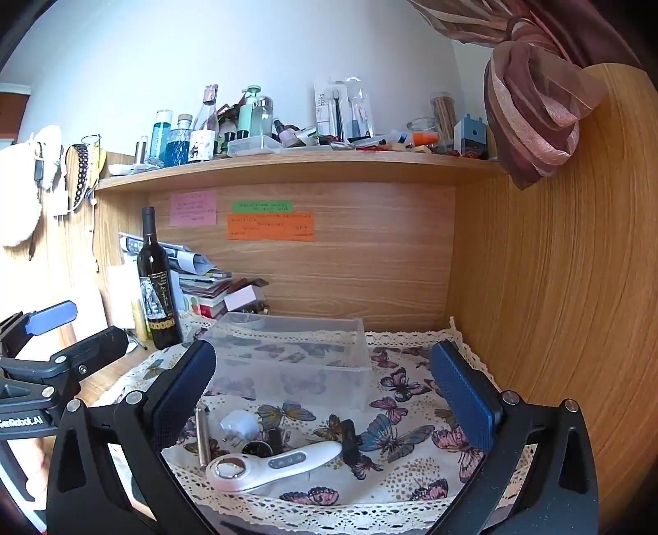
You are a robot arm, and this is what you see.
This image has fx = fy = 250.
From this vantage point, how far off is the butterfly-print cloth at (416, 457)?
202 millimetres
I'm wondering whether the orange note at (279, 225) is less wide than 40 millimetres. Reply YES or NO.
NO
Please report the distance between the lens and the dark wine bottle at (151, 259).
401 millimetres
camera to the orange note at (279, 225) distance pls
550 millimetres
